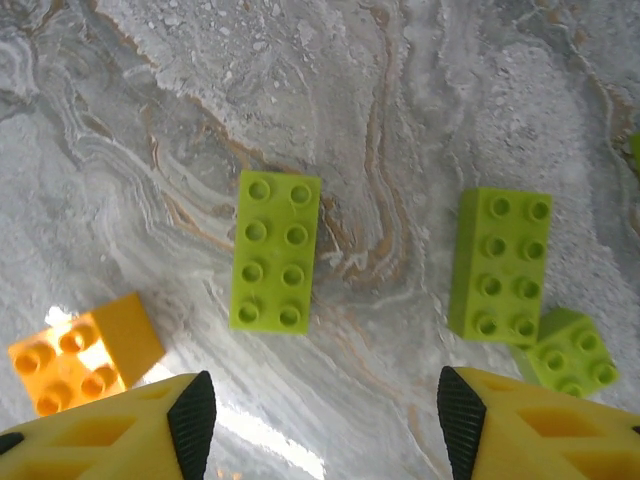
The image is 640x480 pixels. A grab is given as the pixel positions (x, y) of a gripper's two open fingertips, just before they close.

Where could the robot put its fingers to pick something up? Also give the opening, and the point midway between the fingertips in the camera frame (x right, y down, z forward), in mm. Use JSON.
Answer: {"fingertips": [[213, 245], [338, 256]], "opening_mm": 54, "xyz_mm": [-19, 5, 168]}

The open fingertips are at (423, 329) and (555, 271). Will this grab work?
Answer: Yes

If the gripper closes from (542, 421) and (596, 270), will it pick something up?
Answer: Yes

